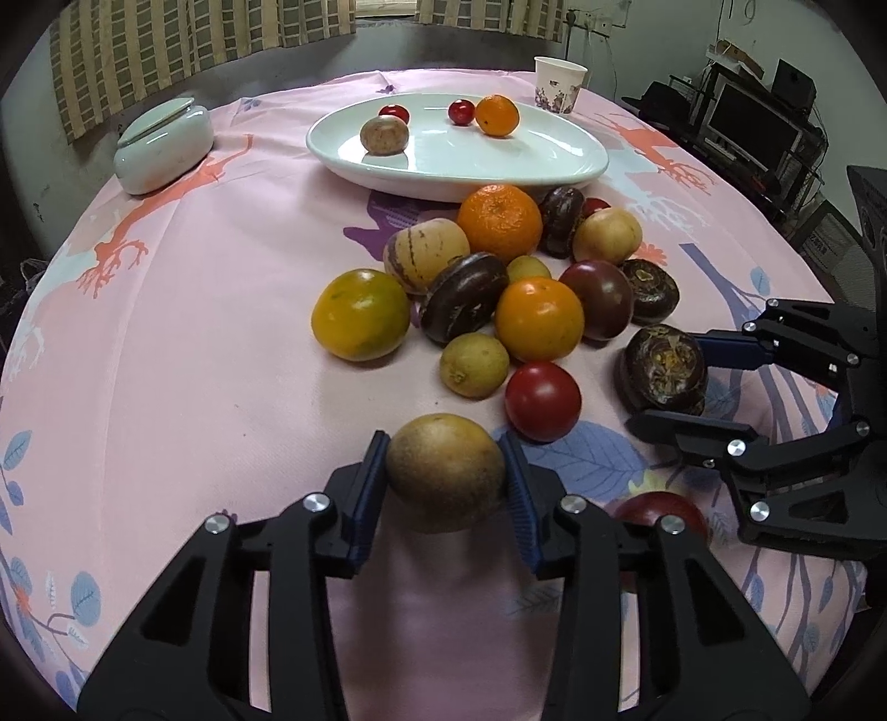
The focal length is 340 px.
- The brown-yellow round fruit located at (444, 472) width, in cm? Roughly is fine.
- It measures about 4 cm.
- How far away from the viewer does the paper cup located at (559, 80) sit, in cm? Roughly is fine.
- It's about 31 cm away.
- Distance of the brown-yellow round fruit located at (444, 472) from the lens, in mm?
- The camera is 96 mm from the brown-yellow round fruit located at (444, 472).
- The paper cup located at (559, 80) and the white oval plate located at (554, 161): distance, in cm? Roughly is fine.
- About 19 cm, straight-line.
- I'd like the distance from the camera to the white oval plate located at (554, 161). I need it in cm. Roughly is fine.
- The depth is 27 cm.
